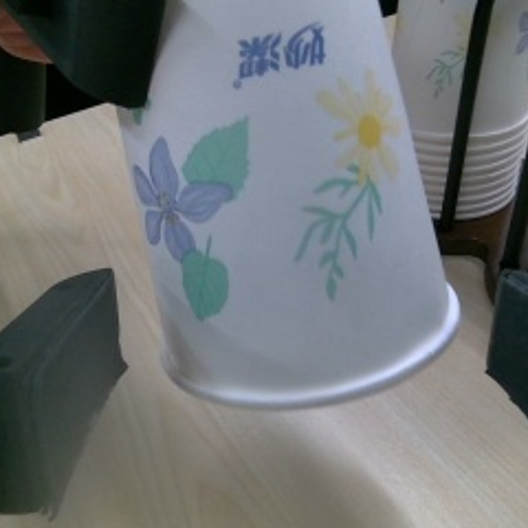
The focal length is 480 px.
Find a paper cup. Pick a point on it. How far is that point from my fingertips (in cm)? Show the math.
Where the fingertips would meet: pixel (298, 291), depth: about 11.2 cm
Paper cup: pixel (309, 304), depth: about 7.1 cm
Ahead = object depth - fingertip depth = 7.1 - 11.2 = -4.1 cm
Right of the fingertips: about -0.2 cm
Down from the fingertips: about 0.0 cm
Total distance = sqrt(ahead^2 + right^2 + down^2) = sqrt((-4.1)^2 + (-0.2)^2 + 0.0^2) = 4.1 cm
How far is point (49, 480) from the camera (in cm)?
7.9
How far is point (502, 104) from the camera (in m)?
0.21
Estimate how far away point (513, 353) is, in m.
0.10
